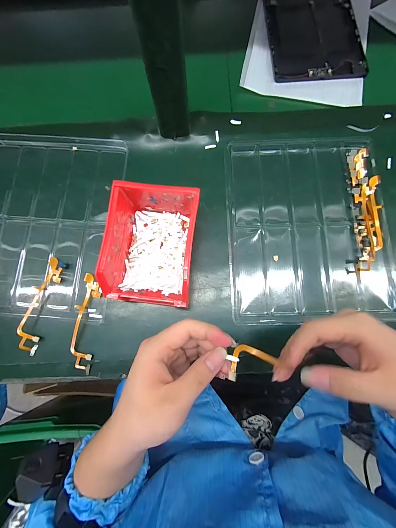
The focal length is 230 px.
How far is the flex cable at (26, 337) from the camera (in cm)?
31.4
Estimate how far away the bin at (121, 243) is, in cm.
29.5
